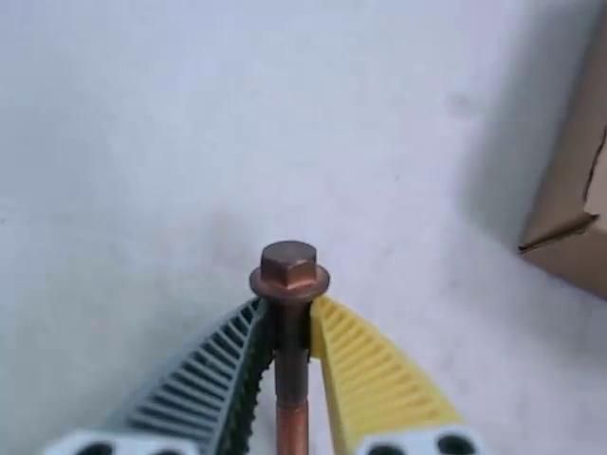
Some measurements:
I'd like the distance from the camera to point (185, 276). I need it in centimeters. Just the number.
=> 17.1
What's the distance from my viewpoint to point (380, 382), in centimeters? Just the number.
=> 9.4
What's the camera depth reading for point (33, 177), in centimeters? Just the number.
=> 18.2
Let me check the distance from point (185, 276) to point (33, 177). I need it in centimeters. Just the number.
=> 7.9
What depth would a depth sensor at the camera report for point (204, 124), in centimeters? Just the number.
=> 19.8
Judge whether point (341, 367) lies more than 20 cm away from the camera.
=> No.
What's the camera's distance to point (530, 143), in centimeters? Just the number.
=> 20.7
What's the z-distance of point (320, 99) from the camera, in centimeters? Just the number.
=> 20.8
